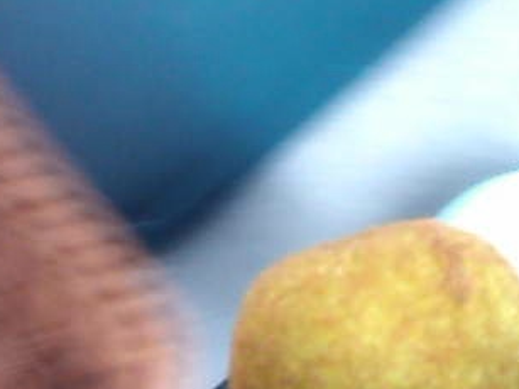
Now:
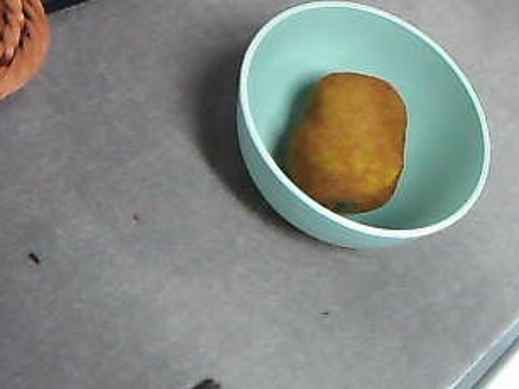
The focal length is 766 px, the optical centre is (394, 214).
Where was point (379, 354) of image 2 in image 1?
out of view
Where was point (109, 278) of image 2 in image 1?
out of view
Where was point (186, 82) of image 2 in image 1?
hidden
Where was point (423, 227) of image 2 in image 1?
out of view
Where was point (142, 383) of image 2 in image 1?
out of view
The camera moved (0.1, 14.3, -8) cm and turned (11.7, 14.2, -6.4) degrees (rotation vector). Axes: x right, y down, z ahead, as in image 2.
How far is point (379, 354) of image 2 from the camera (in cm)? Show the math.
Match in image 1: out of view, so can't triangulate
Depth by eye ≈ 35.3 cm
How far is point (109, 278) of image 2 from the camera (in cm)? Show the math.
Match in image 1: out of view, so can't triangulate
Depth by eye ≈ 31.3 cm
